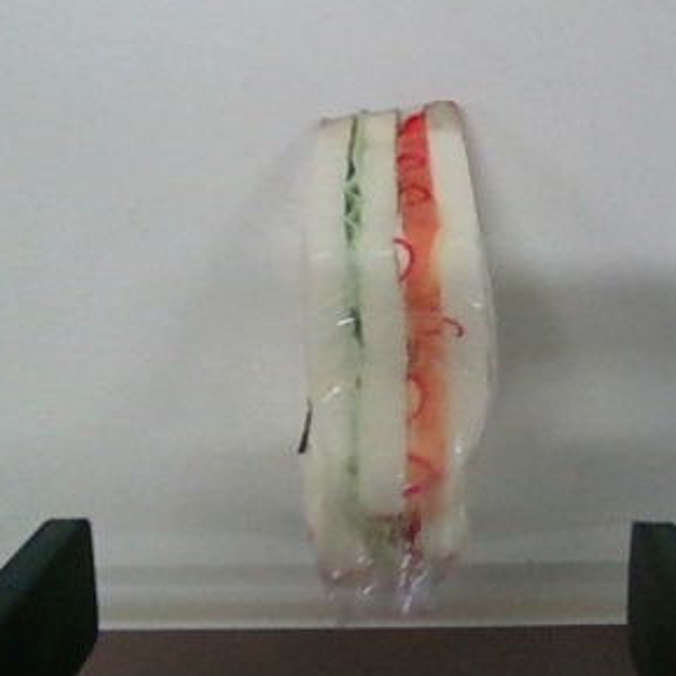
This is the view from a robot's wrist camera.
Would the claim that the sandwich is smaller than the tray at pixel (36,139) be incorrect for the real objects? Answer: no
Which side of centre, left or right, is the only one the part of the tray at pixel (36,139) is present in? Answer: left
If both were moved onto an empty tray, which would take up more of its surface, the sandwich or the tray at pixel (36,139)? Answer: the tray
